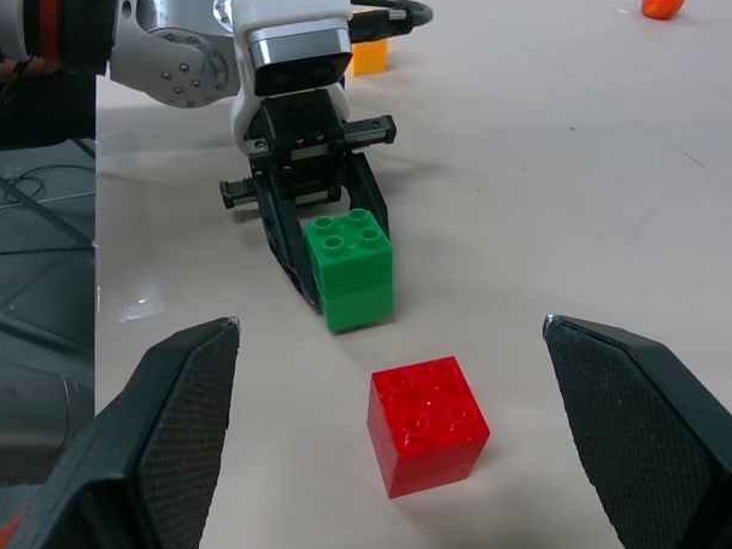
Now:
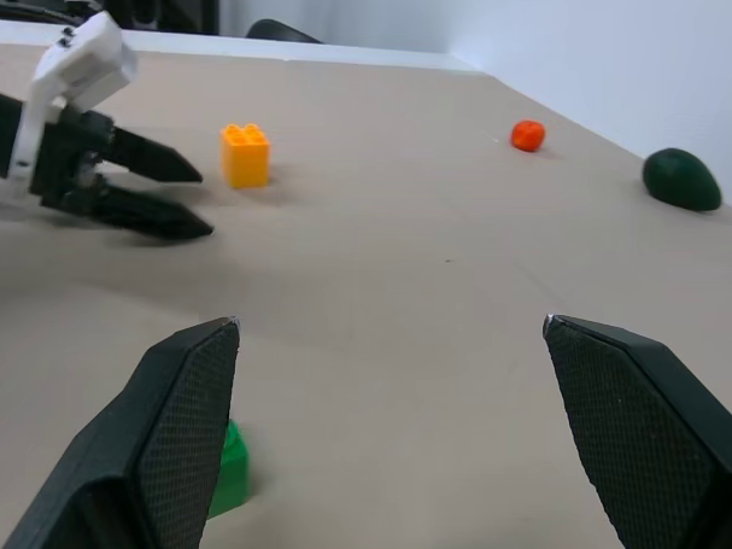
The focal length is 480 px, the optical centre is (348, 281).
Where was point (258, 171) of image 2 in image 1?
[377, 61]
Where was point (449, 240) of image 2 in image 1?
[573, 112]
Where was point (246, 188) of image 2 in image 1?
[366, 76]
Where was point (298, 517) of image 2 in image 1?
[449, 328]
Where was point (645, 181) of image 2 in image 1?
out of view
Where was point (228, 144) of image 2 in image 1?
hidden
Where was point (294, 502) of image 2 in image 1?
[445, 318]
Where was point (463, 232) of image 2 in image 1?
[588, 104]
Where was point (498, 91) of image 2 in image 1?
out of view
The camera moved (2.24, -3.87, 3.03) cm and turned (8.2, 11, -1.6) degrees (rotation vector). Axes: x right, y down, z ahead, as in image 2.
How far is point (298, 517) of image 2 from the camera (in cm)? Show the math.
Match in image 1: (449, 328)
Lens distortion: small
With the camera's turn undone = (449, 328) rotated by (-8.2, -11, 1.6) degrees = (354, 399)
Disparity in y = 399 − 517 = -118 px
Pixels from centre = 399 − 281 = 118 px
Depth = (focal length × move down − pixels from centre × move ahead) ÷ disparity = (480 × (-3.87) − 118 × 3.03) ÷ (-118) = (-1857.6 − 357.54) ÷ (-118) = -2215.14 ÷ (-118) = 18.8 cm
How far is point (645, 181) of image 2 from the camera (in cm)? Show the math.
Match in image 1: out of view, so can't triangulate
Estimated depth ≈ 55.7 cm
